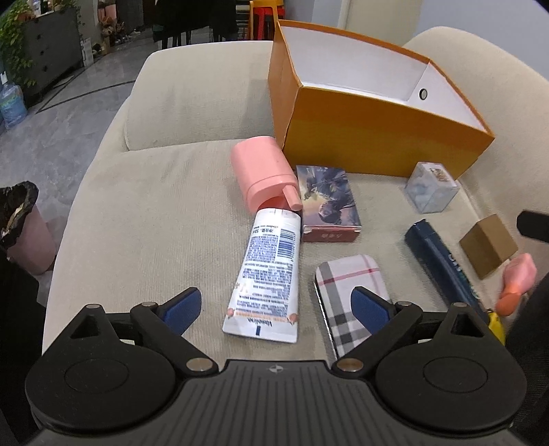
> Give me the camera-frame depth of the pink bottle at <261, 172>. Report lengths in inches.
Close to 9.7 in.
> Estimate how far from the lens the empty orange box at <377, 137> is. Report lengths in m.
It's 0.271 m away.
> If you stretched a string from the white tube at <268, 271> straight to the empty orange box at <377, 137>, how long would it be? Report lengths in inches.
About 7.8 in, straight-line.
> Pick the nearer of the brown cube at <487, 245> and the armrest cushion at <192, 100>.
Closer: the brown cube
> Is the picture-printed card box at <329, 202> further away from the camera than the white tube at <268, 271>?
yes
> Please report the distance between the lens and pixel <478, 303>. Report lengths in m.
0.194 m.
